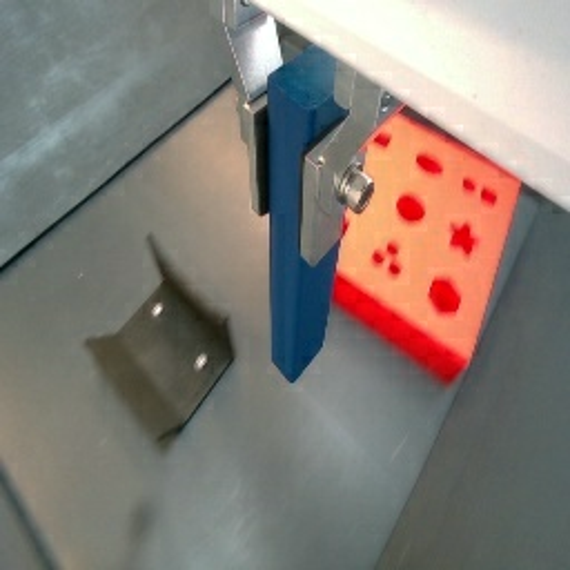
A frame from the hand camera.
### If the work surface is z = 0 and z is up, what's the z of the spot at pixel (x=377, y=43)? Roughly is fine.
It's 0.33 m up.

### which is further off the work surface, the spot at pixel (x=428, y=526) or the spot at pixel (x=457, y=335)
It's the spot at pixel (x=457, y=335).

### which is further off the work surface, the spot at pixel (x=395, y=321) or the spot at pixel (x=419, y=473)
The spot at pixel (x=395, y=321) is higher.

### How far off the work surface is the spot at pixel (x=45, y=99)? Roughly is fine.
It's 0.08 m up.

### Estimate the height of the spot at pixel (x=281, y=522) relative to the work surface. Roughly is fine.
Its height is 0.00 m.

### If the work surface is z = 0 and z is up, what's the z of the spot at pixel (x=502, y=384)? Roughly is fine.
Its height is 0.04 m.

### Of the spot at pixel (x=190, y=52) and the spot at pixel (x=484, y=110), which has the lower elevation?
The spot at pixel (x=190, y=52) is lower.

